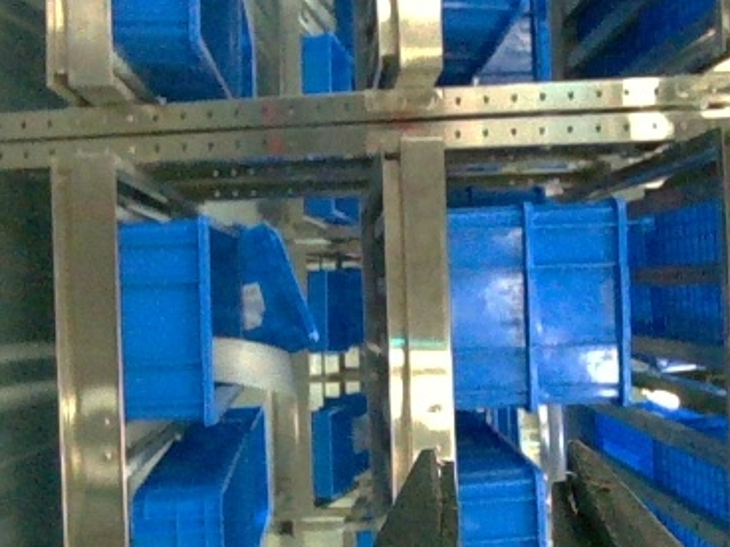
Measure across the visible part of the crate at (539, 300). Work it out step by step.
Real span ~ 32.7 cm
Opposite edges: (535, 204), (544, 402)
Apparent span = sqrt((544 - 535)**2 + (402 - 204)**2) = 198 px
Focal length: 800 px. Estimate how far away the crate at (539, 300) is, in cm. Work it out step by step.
Depth = focal length * real span / apparent span = 800 * 32.7 / 198 = 132.1 cm
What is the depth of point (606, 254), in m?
1.327
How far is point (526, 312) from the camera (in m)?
1.320
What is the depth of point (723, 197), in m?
1.300
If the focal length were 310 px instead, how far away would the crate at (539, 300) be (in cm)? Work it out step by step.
Depth = focal length * real span / apparent span = 310 * 32.7 / 198 = 51.2 cm
